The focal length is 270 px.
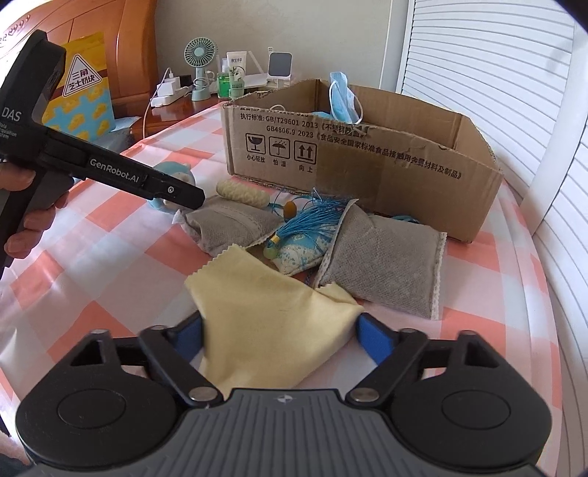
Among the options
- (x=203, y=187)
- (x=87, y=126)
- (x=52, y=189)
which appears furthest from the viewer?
(x=87, y=126)

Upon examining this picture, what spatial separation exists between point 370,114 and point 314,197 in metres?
0.25

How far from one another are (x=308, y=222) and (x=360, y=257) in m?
0.05

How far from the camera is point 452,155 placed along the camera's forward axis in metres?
0.17

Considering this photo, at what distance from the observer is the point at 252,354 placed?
0.397ft

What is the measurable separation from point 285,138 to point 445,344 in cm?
20.1

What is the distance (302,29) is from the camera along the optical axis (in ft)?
2.39

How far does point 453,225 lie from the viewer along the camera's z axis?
201 mm

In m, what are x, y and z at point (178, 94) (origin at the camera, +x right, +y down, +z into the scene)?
(-0.346, -0.510, 0.739)

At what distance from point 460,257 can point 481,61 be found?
0.51 m

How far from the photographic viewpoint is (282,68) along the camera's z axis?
650 millimetres

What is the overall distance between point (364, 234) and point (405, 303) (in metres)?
0.05

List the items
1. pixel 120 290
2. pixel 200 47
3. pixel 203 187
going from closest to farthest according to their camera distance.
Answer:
1. pixel 120 290
2. pixel 203 187
3. pixel 200 47

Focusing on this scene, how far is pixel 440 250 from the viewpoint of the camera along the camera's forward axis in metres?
0.17

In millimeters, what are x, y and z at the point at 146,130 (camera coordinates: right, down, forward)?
(-360, -315, 599)

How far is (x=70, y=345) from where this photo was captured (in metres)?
0.13

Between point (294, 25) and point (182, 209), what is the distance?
3.011 ft

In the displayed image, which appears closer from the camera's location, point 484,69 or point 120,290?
point 120,290

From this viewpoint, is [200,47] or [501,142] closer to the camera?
[501,142]

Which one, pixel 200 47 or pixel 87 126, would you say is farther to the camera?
pixel 200 47

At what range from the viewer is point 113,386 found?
2.01 inches

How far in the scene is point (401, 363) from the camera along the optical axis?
0.223ft

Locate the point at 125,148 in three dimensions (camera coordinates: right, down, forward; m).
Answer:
(-0.436, -0.282, 0.621)
